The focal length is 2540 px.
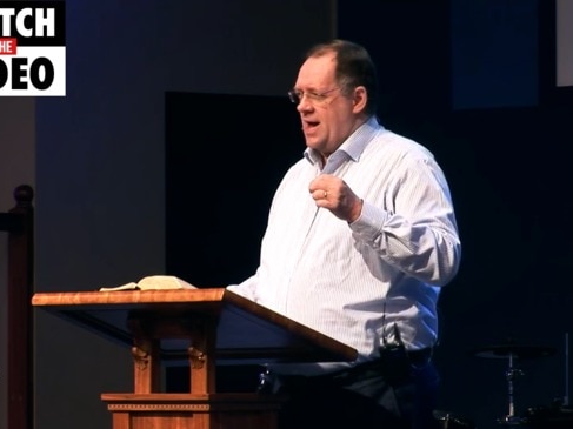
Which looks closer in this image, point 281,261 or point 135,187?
point 281,261

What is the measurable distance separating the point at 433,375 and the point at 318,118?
621 mm

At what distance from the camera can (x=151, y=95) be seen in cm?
1175

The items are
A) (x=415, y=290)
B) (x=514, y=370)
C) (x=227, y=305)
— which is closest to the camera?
(x=227, y=305)

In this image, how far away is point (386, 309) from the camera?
5.06 metres

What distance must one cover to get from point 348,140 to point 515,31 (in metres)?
5.93

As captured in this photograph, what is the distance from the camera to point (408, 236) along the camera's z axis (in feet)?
15.5

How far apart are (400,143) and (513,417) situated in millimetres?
5974

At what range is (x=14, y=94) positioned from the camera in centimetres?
1158

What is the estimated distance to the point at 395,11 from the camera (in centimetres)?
1161

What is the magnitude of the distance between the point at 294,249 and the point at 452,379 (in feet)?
21.4

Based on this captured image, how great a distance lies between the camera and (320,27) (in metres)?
12.3

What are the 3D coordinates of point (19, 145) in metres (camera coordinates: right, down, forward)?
(-1.21, -0.31, 11.49)

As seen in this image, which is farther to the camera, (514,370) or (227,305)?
(514,370)

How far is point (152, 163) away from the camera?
1172 centimetres

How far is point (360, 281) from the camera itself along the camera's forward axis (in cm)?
507

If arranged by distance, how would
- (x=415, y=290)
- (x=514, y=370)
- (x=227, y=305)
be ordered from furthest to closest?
(x=514, y=370), (x=415, y=290), (x=227, y=305)

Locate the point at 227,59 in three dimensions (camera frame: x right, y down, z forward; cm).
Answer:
(-28, -73, 1195)

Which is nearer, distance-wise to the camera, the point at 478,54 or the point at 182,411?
the point at 182,411

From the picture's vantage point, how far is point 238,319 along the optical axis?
4.24 m

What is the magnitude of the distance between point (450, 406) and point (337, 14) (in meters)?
1.94

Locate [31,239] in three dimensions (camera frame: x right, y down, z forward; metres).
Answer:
(-1.11, 0.11, 11.02)

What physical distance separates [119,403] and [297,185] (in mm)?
1274
